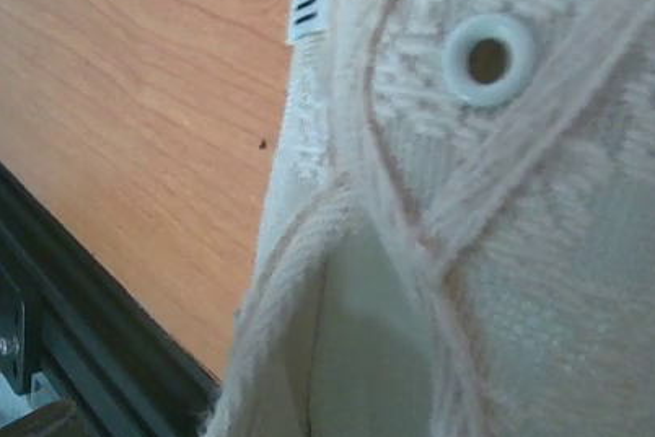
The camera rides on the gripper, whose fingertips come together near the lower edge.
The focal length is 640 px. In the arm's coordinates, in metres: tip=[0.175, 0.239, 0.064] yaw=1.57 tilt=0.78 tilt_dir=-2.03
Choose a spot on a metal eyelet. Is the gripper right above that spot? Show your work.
Metal eyelet: at (486, 59)
Where the gripper would land: (570, 345)
Gap right in the image ≈ 0.020 m (as if seen from straight overhead; perspective puts the point's pixel left of the landing spot)
Gap up in the image ≈ 0.053 m
Image right, in the arm's axes = (cos(yaw), sin(yaw)) = (cos(1.57), sin(1.57)) = (0.001, 1.000)
Image up, in the arm's axes = (-sin(yaw), cos(yaw)) = (-1.000, 0.001)
Move = gap right * image right + gap up * image up = 0.020 * (0.001, 1.000) + 0.053 * (-1.000, 0.001) = (-0.053, 0.020) m
Target = tip + move = (0.175, 0.239) + (-0.053, 0.020) = (0.122, 0.259) m
Length of the move = sqrt((-0.053)^2 + 0.020^2) = 0.057 m
Lined up (within 0.02 m)? 0.057 >= 0.02, so no
